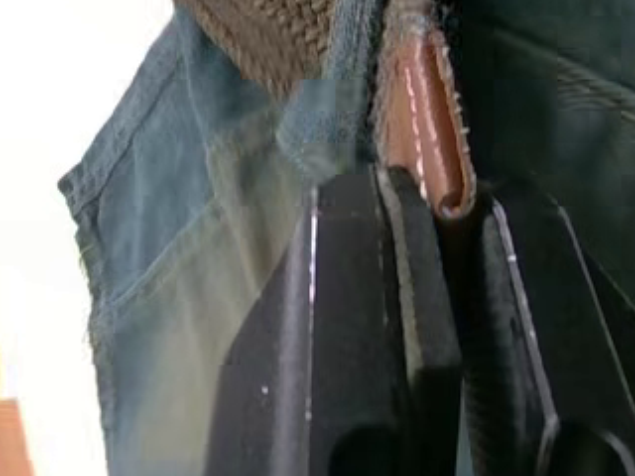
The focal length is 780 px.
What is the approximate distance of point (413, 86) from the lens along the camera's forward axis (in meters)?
0.088

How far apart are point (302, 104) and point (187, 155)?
0.135 m

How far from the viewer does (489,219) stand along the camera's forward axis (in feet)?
0.247

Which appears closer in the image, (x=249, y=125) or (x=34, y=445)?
(x=249, y=125)

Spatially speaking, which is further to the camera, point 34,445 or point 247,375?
point 34,445

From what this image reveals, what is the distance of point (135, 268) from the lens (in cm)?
32.9

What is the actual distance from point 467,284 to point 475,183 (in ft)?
0.035

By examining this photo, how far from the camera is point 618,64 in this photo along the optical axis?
9.9cm

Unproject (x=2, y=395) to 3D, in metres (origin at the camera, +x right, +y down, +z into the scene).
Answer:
(-0.239, 0.119, 0.618)

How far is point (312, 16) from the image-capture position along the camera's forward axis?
131 millimetres

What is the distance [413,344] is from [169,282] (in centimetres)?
23.9

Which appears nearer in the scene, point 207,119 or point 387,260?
point 387,260

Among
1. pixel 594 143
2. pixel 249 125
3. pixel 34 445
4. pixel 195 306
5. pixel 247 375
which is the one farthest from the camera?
pixel 34 445

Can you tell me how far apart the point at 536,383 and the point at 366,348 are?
0.045ft

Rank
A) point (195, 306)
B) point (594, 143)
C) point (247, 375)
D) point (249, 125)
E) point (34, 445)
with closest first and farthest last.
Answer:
1. point (247, 375)
2. point (594, 143)
3. point (249, 125)
4. point (195, 306)
5. point (34, 445)

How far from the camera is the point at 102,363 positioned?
37.2cm

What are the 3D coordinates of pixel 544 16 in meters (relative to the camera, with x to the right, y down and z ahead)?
(0.032, -0.031, 0.106)

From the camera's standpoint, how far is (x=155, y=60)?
29.4 cm

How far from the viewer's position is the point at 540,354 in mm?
62

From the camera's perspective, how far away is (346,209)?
7.5 cm

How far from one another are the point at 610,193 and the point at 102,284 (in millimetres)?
304

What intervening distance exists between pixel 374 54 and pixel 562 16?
0.088 feet

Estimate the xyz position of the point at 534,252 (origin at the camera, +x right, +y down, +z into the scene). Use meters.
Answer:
(0.020, 0.001, 0.070)
